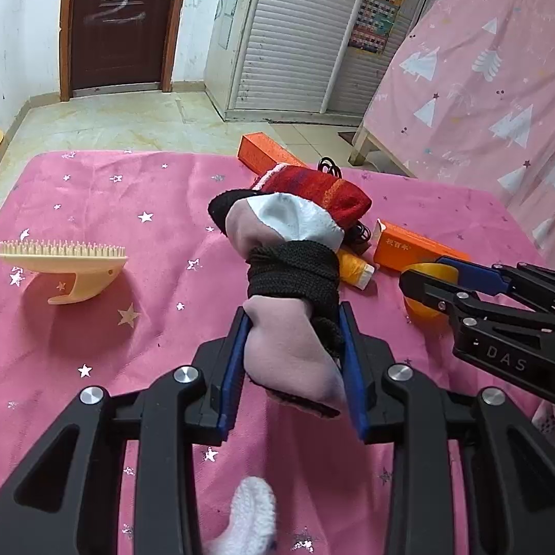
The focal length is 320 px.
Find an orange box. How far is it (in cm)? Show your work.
Pixel: (260, 151)
Edge pixels: (257, 174), (279, 145)
Apparent span = √((279 - 257)² + (174 - 145)²) = 36 px
Actual span ≈ 3.2 cm
Depth = focal length · actual span / apparent span = 320 · 3.2 / 36 = 28.4 cm
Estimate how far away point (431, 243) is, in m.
0.235
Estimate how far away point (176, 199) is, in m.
0.223
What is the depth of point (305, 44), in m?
1.770
